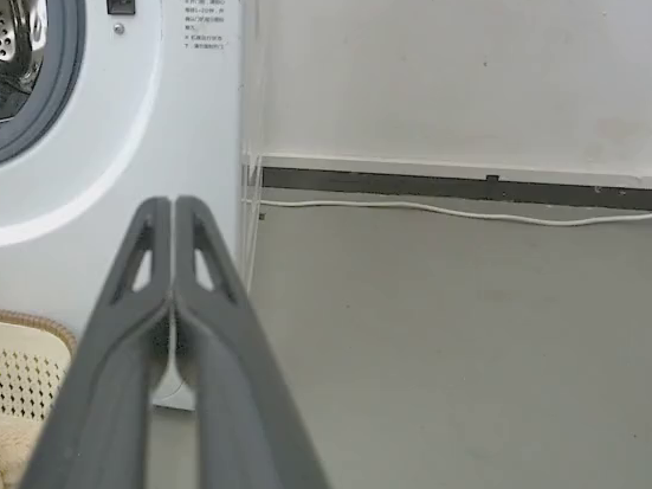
1. Range to pixel <360, 309>?
The camera is 890 millimetres from pixel <360, 309>.
2. Camera distance of pixel <503, 226>?
1090 millimetres from the camera.
3. Which lies at a shorter distance from the camera: pixel <25, 123> or pixel <47, 307>?
Pixel <25, 123> is nearer the lens.
4. Please compare pixel <15, 368> and pixel <553, 265> and say which is nearer to the camera.
It looks like pixel <15, 368> is nearer.
5. Looking at this photo, what's the depth of pixel <625, 70>?
Around 1011 millimetres.
6. In three-dimensional space, how far apart are pixel <47, 307> and pixel <25, 123>?
Approximately 207 millimetres.
7. Please give distance of pixel <15, 368> from pixel <503, 226>.
811 millimetres or so.
